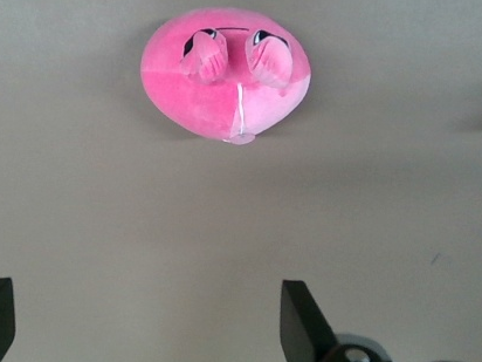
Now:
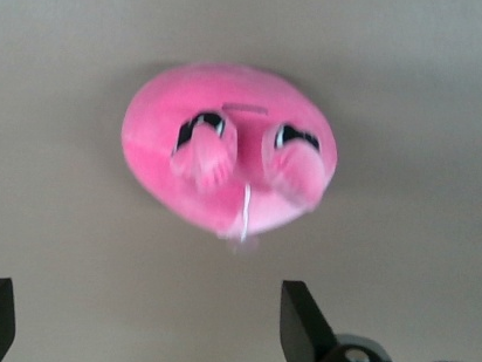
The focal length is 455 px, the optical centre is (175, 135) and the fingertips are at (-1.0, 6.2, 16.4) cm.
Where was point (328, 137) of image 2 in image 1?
[299, 51]
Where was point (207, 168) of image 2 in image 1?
[206, 59]
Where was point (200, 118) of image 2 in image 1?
[198, 32]
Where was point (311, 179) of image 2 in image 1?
[282, 59]
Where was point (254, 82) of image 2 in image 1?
[238, 13]
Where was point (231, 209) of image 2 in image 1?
[229, 107]
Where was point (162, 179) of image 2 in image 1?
[175, 96]
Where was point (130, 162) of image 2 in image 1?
[149, 90]
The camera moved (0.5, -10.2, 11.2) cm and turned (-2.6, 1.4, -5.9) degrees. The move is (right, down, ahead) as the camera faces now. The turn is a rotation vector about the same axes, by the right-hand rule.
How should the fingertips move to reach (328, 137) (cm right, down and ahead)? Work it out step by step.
In image 1: (299, 51)
Lens distortion: small
Without the rotation = (299, 51) rotated by (2.6, -1.4, 5.9) degrees = (297, 43)
Shift in y = 43 - 137 = -94 px
Pixels from centre = 43 - 135 = -92 px
Depth = (focal length * move down - pixels from centre * move ahead) / shift = (455 * (-10.2) - (-92) * 11.2) / (-94) = (-4641 - (-1030.4)) / (-94) = -3610.6 / (-94) = 38.4 cm
Right of the camera = (x - centre x) * depth / focal length = (328 - 175) * 38.4 / 455 = 12.9 cm
Down from the camera = (y - centre y) * depth / focal length = (137 - 135) * 38.4 / 455 = 0.2 cm
From the fingertips = (right, down, depth) - fingertips = (12.9, 0.2, 38.4) - (-1.0, 6.2, 16.4) = (13.9, -6.0, 22.0) cm
Between the fingers? no
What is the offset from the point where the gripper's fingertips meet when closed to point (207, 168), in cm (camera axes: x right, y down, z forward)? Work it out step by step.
In image 1: (206, 59)
Lens distortion: small
Without the rotation = (206, 59) rotated by (2.6, -1.4, 5.9) degrees = (204, 41)
Shift in y = 41 - 168 = -127 px
Pixels from centre = 41 - 135 = -94 px
Depth = (focal length * move down - pixels from centre * move ahead) / shift = (455 * (-10.2) - (-94) * 11.2) / (-127) = (-4641 - (-1052.8)) / (-127) = -3588.2 / (-127) = 28.3 cm
Right of the camera = (x - centre x) * depth / focal length = (207 - 175) * 28.3 / 455 = 2.0 cm
Down from the camera = (y - centre y) * depth / focal length = (168 - 135) * 28.3 / 455 = 2.1 cm
From the fingertips = (right, down, depth) - fingertips = (2.0, 2.1, 28.3) - (-1.0, 6.2, 16.4) = (3.0, -4.1, 11.9) cm
Between the fingers? no
